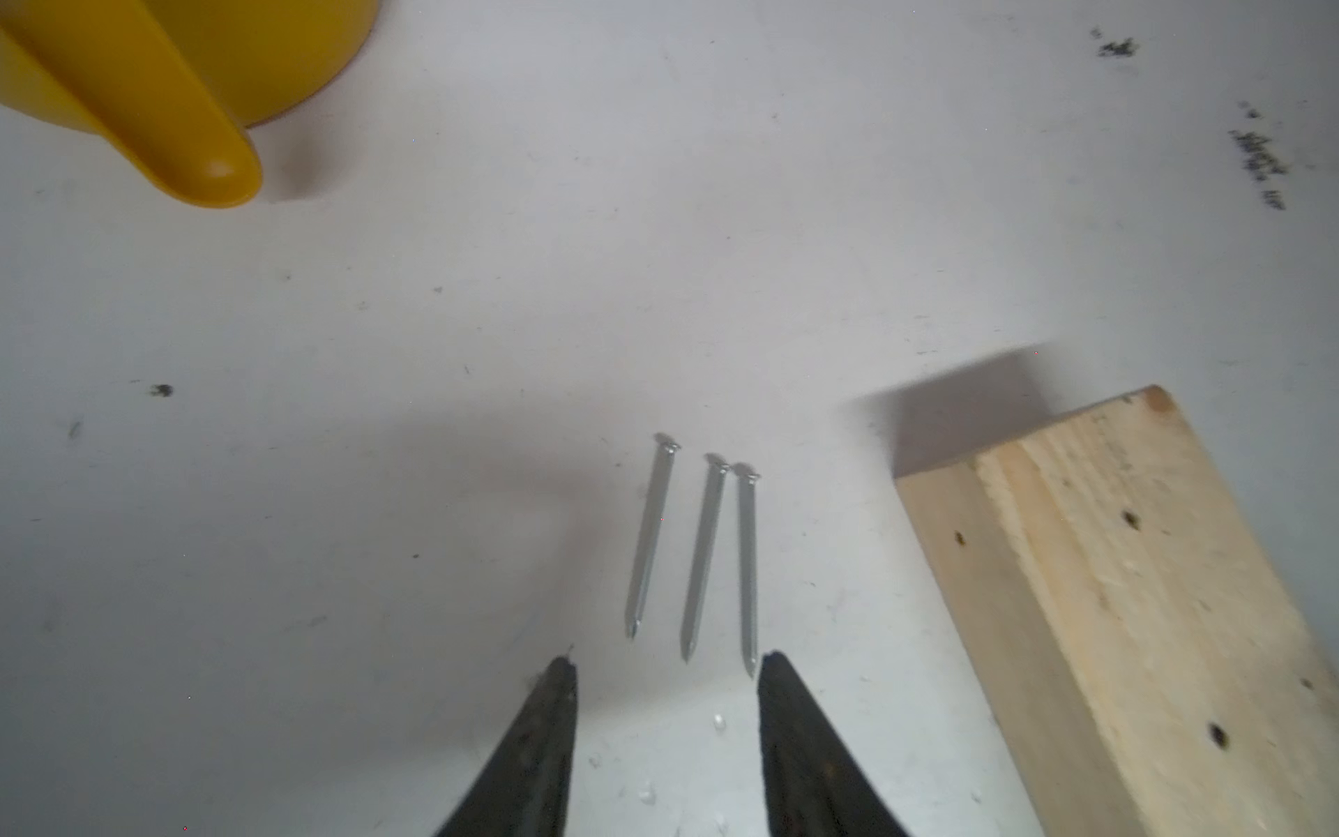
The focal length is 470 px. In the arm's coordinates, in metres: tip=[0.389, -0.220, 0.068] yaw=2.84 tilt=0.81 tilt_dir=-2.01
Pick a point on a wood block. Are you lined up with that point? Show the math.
Wood block: pixel (1146, 655)
Going straight down, the gripper lands at: (641, 642)
Error right in the image ≈ 0.131 m
Error up in the image ≈ -0.001 m
Image right, in the arm's axes = (cos(yaw), sin(yaw)) = (cos(2.84), sin(2.84)) = (-0.955, 0.297)
Image up, in the arm's axes = (-sin(yaw), cos(yaw)) = (-0.297, -0.955)
Move = error right * image right + error up * image up = 0.131 * (-0.955, 0.297) + (-0.001) * (-0.297, -0.955) = (-0.125, 0.040) m
Goal = tip + move = (0.389, -0.220) + (-0.125, 0.040) = (0.264, -0.180) m
Distance to move = sqrt((-0.125)^2 + 0.040^2) = 0.131 m
Lined up (within 0.02 m)? 0.131 >= 0.02, so no
